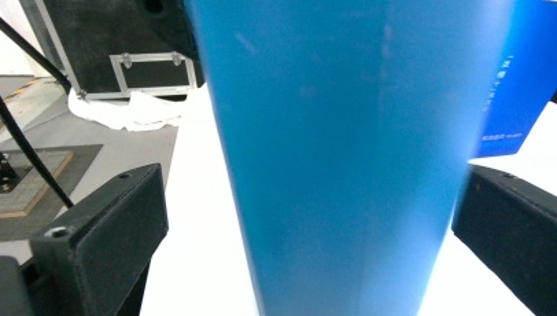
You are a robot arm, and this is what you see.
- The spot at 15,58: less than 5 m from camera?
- yep
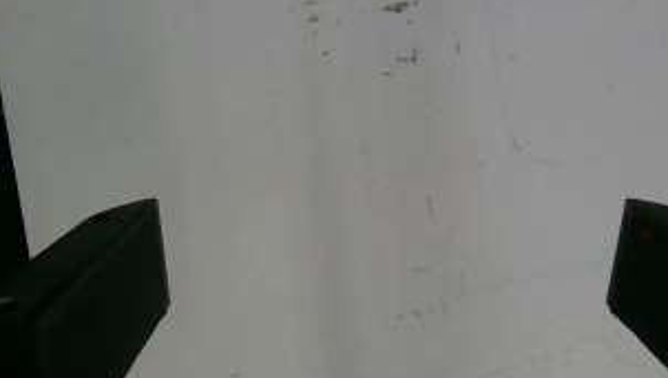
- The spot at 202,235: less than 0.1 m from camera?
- nope
